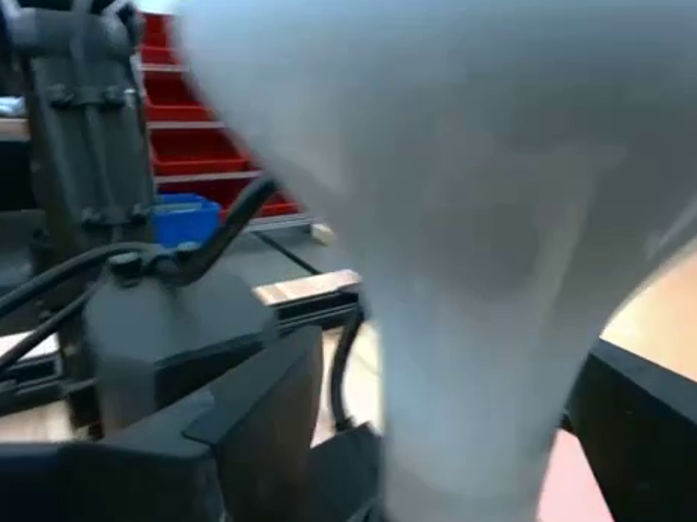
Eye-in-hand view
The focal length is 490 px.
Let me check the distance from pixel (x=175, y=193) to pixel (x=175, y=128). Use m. ~0.393 m
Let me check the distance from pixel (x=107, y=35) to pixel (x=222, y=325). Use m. ~0.189 m
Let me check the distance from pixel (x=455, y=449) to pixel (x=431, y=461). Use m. ~0.006 m
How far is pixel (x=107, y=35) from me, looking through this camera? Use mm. ~271 mm
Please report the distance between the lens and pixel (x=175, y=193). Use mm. ~3147 mm
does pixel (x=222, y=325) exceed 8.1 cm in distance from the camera Yes
